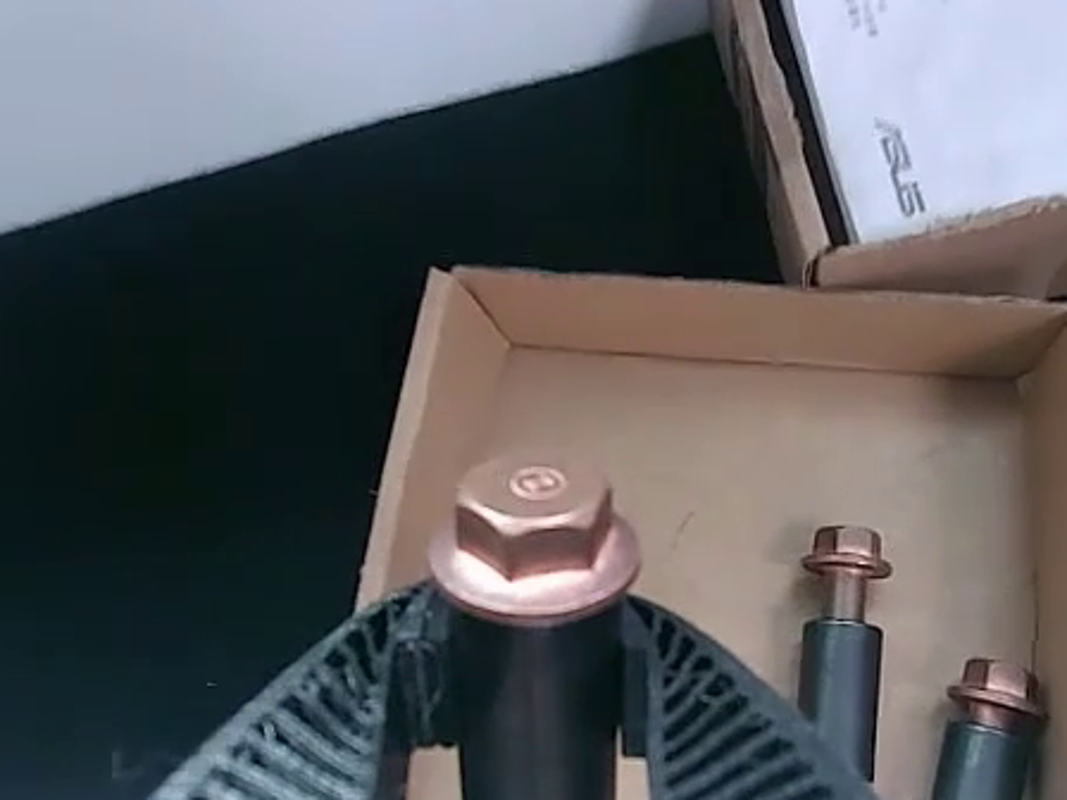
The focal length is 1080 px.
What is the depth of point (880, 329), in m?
0.251
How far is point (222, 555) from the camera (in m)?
0.295
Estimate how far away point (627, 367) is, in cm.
28.4
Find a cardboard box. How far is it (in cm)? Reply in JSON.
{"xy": [746, 415], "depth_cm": 27.2}
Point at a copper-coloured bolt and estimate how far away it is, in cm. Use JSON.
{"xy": [846, 558], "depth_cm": 23.9}
